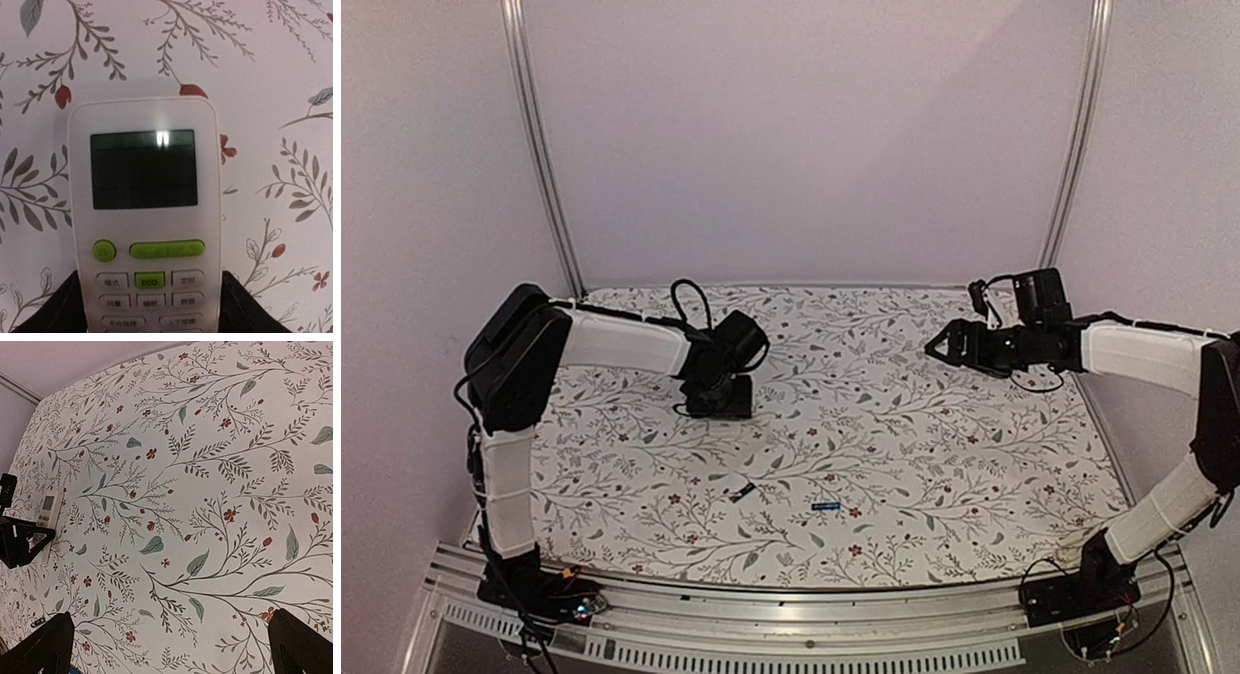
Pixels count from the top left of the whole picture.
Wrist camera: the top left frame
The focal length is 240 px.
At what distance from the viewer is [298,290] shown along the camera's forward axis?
0.101 meters

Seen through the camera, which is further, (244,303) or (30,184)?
(30,184)

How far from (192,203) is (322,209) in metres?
0.074

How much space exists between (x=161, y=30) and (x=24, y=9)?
0.079m

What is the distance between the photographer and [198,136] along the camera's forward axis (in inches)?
3.21

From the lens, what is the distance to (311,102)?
101mm

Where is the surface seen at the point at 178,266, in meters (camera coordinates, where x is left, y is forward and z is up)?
(-0.004, 0.081, -0.036)

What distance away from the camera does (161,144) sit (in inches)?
3.16

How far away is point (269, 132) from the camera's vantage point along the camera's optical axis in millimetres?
99

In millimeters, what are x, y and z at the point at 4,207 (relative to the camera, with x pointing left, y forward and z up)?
(76, 93, -20)

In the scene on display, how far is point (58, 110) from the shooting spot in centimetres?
9.5

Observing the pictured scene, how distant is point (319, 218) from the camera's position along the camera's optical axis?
0.101 meters

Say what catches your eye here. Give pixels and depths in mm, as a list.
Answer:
- remote control (143, 208): 80 mm

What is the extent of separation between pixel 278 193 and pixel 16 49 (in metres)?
0.146

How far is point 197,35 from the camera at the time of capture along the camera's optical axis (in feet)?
0.321

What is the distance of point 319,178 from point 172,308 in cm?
9.0
